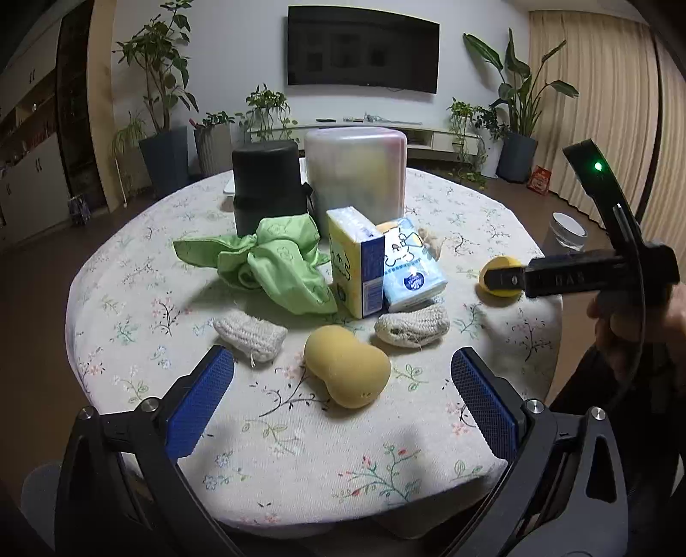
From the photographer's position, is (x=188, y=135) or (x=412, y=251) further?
(x=188, y=135)

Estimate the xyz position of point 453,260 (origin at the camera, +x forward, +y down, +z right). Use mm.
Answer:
(277, -15, 126)

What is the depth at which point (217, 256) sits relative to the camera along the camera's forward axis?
19.2 cm

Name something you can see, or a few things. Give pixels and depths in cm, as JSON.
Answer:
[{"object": "black cylinder", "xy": [266, 189], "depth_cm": 23.6}]

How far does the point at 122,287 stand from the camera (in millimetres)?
226

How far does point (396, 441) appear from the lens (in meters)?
0.127

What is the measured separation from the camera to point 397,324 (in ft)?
0.563

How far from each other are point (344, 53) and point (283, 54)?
49.5cm

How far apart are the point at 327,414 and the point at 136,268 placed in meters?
0.282

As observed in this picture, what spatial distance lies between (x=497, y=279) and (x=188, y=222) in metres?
0.400

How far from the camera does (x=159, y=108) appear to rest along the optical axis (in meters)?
1.368

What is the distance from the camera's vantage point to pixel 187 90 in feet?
4.783

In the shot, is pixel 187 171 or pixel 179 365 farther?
pixel 187 171

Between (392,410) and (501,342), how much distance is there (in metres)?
0.112

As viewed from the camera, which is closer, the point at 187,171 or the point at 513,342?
the point at 513,342

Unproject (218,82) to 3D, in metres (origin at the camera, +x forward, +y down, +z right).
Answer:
(1.516, -1.519, -0.973)

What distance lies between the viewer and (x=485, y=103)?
2001 millimetres

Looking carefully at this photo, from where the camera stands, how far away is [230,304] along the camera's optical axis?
8.58 inches
